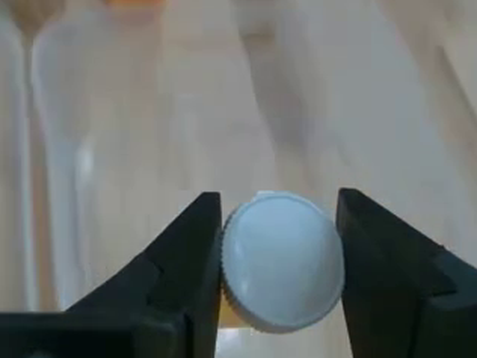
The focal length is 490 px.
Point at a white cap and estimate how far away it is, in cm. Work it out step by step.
Location: (281, 237)
Edge pixels: (283, 192), (283, 331)
Apparent size = 331 − 192 = 139 px
True size ≈ 2.6 cm
Distance from the camera = focal length × true size / apparent size = 490 × 2.6 / 139 = 9.2 cm
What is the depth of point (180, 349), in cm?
6.0
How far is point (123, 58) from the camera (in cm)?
25.9
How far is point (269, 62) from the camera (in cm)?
27.6
